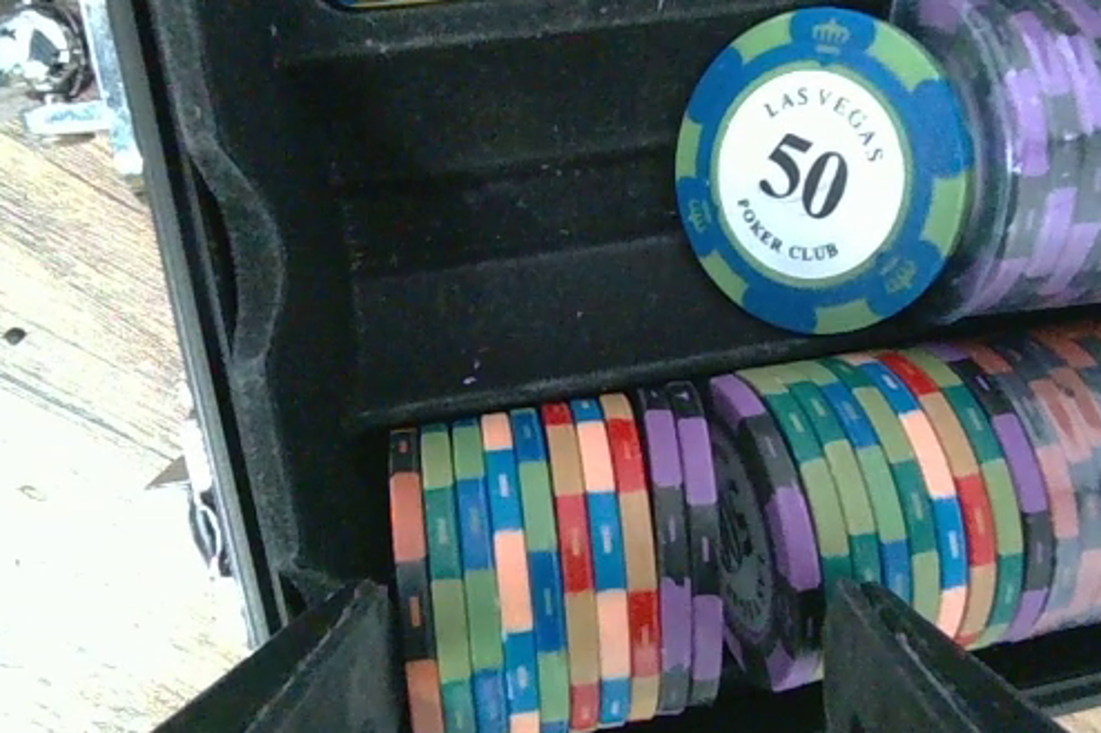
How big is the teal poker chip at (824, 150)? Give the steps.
True span ≈ 3.8 cm
Edges: (824, 10), (824, 333)
Span in pixels = 333 − 10 = 323 px
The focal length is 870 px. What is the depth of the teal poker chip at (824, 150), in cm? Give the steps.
Distance = focal length × true span ÷ span in pixels = 870 × 3.8 ÷ 323 = 10.2 cm
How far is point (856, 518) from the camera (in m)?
0.095
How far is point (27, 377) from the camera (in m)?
0.120
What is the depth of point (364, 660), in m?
0.085
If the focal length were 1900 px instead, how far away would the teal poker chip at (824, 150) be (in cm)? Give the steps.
Distance = focal length × true span ÷ span in pixels = 1900 × 3.8 ÷ 323 = 22.4 cm
